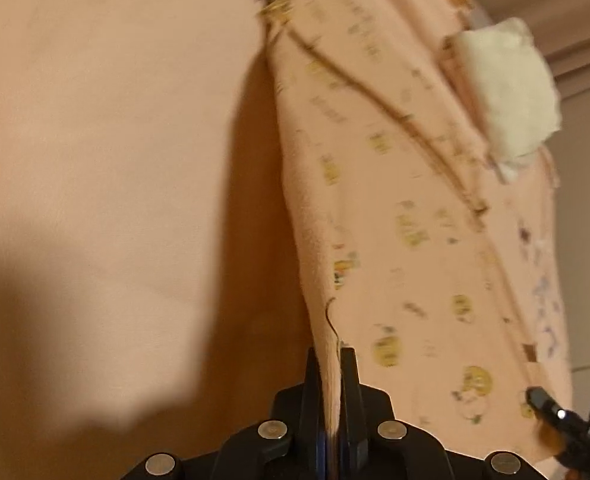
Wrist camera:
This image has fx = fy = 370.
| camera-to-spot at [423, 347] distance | 8.5 inches. |
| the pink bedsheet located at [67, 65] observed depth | 4.5 inches. |
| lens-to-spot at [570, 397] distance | 23.8 inches. |
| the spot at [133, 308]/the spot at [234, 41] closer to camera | The spot at [133, 308]. |
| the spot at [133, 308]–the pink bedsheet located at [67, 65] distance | 4.0 inches. |
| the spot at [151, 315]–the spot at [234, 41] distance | 6.3 inches. |
